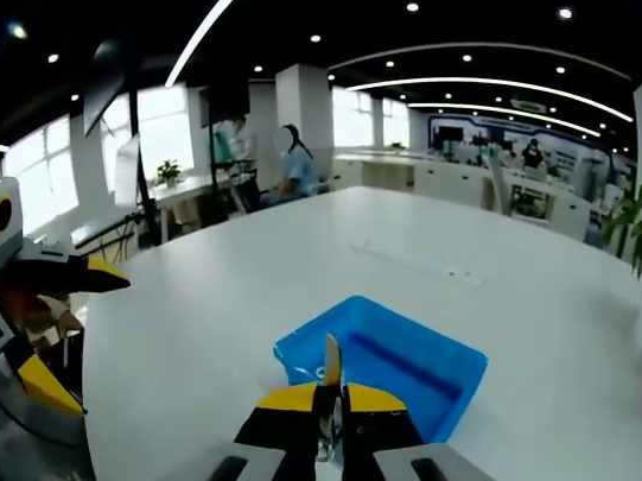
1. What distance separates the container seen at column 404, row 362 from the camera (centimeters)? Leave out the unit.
24
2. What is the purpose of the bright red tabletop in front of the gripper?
The tabletop is white rather than red, and its purpose is not specified in the photo.
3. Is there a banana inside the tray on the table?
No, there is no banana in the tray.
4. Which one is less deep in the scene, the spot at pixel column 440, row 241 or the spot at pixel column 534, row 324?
spot at pixel column 534, row 324
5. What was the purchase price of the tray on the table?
The photo cannot tell.
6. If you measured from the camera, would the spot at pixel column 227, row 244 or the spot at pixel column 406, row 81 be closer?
spot at pixel column 227, row 244
